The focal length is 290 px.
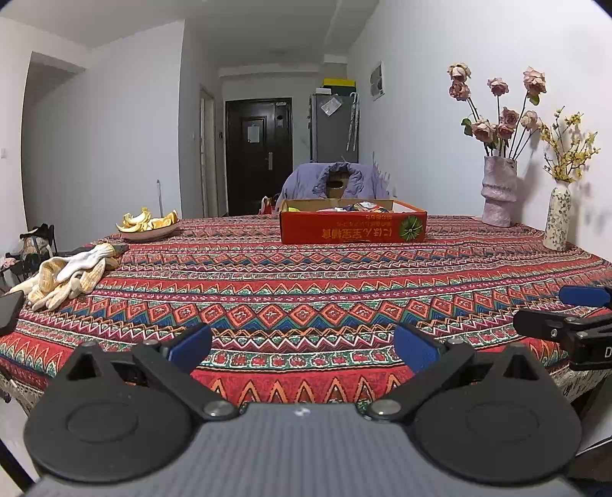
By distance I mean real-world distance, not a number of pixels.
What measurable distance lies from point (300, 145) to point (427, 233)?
14.696ft

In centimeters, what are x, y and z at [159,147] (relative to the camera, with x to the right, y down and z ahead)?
(-152.0, -113.5, 258.7)

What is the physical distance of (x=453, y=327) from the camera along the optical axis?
27.9cm

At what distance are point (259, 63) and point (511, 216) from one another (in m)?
4.590

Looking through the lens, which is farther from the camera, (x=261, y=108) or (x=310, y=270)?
(x=261, y=108)

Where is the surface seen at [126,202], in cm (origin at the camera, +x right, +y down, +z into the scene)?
(-198.9, -58.6, 272.3)

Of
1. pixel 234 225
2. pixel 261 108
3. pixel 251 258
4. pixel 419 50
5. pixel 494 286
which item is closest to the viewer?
pixel 494 286

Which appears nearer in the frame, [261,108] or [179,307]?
[179,307]

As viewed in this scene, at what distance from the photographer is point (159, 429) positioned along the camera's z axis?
4.7 cm

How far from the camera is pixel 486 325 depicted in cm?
27.2

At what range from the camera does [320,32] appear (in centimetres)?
280.3

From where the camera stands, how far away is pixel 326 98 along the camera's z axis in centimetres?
297.0

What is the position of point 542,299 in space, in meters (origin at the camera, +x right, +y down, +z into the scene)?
(0.354, 0.066, 0.311)

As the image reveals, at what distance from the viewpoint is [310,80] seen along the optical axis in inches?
170.46

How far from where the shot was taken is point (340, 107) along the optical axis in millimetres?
3008

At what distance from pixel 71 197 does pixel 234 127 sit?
2.998m

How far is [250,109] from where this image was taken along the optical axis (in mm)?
4499

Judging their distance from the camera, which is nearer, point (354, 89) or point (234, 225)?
point (234, 225)

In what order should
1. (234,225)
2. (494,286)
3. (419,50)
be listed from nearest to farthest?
1. (494,286)
2. (234,225)
3. (419,50)

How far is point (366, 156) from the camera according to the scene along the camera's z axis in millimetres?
2883

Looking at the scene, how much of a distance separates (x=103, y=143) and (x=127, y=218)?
110.17 inches

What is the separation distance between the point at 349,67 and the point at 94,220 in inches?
149.61

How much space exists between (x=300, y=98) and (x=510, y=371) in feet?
17.033
